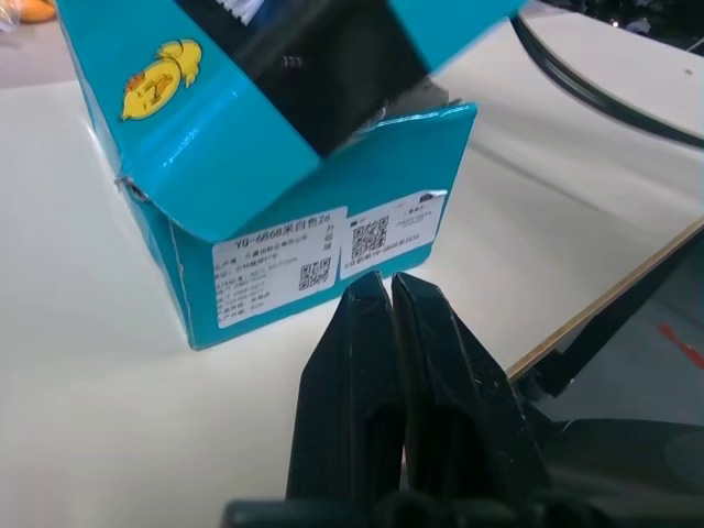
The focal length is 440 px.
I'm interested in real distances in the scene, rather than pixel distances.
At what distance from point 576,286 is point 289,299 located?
147 millimetres

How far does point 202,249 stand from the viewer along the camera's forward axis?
133 millimetres

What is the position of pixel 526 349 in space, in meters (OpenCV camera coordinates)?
(0.076, 0.036, 0.189)

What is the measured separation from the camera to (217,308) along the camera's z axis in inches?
6.13

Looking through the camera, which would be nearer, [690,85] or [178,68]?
[178,68]

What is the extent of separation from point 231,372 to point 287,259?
1.89 inches

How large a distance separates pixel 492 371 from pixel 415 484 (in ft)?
0.071

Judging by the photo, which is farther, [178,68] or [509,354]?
[509,354]

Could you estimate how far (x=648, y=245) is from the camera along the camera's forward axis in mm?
253

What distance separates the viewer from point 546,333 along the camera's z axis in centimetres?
19.6

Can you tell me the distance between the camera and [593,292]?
0.220 meters

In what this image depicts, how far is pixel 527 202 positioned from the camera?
26.6cm

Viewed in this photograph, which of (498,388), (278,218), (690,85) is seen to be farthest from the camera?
(690,85)

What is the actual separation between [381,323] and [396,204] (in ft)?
0.336

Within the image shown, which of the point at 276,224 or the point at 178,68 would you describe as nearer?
the point at 178,68

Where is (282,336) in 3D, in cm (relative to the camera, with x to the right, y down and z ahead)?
(-2.8, 2.8, 17.6)

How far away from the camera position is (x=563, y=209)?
26.6cm

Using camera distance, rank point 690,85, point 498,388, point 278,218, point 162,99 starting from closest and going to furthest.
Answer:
point 498,388 → point 162,99 → point 278,218 → point 690,85

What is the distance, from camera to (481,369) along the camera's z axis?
68 millimetres

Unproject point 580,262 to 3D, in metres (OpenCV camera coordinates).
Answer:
(0.124, -0.002, 0.233)

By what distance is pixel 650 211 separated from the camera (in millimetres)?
278

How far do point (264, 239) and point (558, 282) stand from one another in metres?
0.155

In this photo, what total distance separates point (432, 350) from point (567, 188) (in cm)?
25.8
